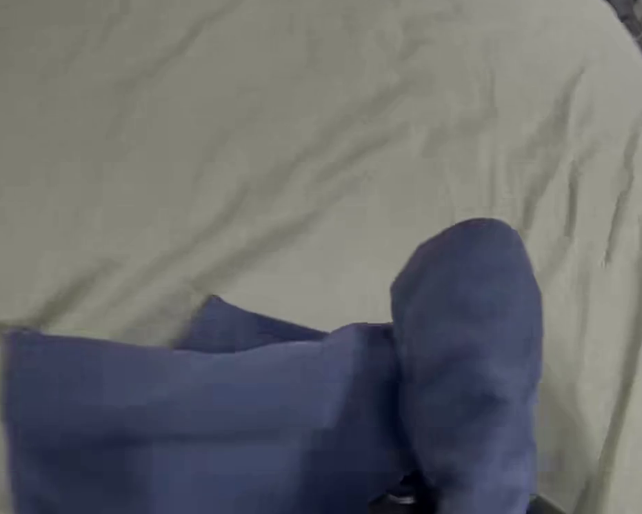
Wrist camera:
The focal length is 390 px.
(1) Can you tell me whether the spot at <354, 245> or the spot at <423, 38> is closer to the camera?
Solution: the spot at <354, 245>
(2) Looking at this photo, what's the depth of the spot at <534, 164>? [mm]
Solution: 286 mm
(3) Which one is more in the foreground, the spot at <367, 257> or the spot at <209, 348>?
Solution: the spot at <209, 348>
